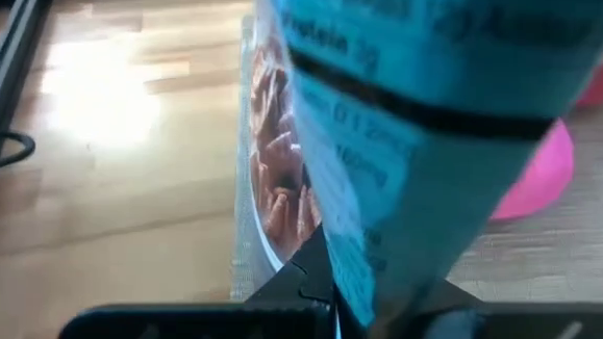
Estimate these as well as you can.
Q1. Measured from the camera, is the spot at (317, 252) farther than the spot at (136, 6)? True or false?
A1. false

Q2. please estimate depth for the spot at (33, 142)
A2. 27.5 centimetres

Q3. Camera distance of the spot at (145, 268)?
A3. 22.6 centimetres

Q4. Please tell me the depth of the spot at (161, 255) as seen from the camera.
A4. 23.2 centimetres

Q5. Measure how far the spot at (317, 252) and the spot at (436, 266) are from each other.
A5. 3.1 centimetres

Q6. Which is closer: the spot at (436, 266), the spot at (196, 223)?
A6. the spot at (436, 266)

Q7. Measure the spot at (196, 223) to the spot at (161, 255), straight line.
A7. 3.1 centimetres

